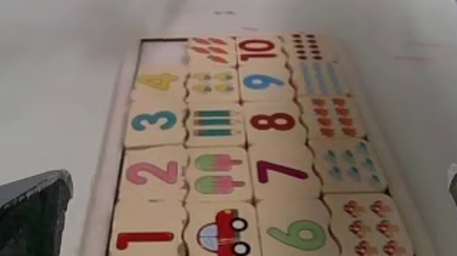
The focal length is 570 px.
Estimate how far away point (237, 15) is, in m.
0.386
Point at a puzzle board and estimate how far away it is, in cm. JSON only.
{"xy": [248, 186], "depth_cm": 23.7}
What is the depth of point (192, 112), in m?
0.282
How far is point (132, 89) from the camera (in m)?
0.303
